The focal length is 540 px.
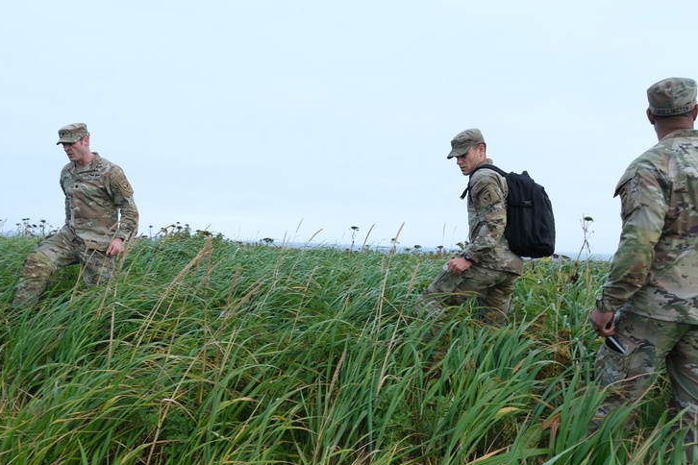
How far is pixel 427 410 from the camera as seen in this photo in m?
2.80

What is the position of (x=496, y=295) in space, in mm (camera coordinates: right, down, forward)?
(1231, 528, 4442)

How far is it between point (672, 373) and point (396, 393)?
155 centimetres

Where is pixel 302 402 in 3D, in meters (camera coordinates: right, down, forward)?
(-0.25, 0.93, 2.96)

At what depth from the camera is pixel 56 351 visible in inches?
144

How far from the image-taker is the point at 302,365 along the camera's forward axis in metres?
3.17

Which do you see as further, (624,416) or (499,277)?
(499,277)

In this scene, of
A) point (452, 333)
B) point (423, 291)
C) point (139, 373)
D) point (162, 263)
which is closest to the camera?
point (139, 373)

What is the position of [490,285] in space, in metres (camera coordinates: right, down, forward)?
(1.14, 0.43, 4.27)

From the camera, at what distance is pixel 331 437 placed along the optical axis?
265 cm

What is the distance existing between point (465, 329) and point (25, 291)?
3.88m

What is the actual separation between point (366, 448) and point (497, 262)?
1.99m

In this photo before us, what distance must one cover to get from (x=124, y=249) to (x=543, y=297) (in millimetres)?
3618

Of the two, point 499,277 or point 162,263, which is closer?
point 499,277

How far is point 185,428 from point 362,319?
1833 millimetres

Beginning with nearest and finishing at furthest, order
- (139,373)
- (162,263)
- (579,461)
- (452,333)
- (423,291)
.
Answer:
(579,461) < (139,373) < (452,333) < (423,291) < (162,263)

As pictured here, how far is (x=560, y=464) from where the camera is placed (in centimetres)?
256

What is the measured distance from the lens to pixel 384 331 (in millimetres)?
3636

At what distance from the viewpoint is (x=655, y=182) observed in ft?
8.91

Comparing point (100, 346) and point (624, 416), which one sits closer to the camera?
point (624, 416)

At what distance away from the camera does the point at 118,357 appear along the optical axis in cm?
314

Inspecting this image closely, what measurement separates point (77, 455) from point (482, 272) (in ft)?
9.56

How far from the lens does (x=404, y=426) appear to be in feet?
8.67
